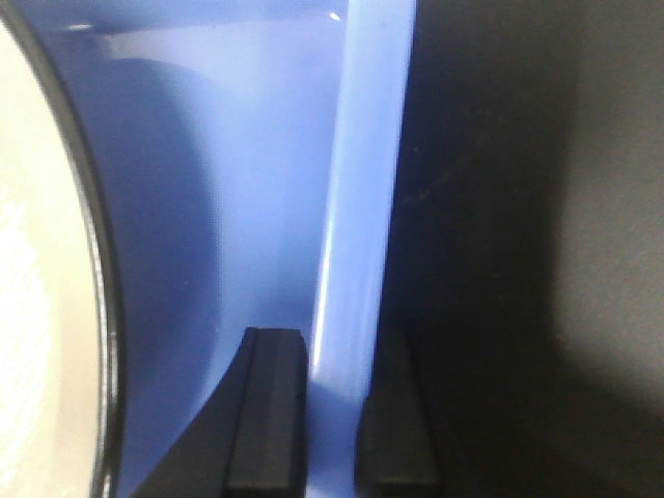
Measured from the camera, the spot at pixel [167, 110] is 15 centimetres away.
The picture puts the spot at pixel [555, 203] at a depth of 12 centimetres.
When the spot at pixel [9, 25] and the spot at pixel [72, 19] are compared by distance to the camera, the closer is the spot at pixel [9, 25].
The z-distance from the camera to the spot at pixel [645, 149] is 11 centimetres.
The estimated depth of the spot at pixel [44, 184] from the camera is 11 centimetres.
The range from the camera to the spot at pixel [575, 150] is 11 centimetres.
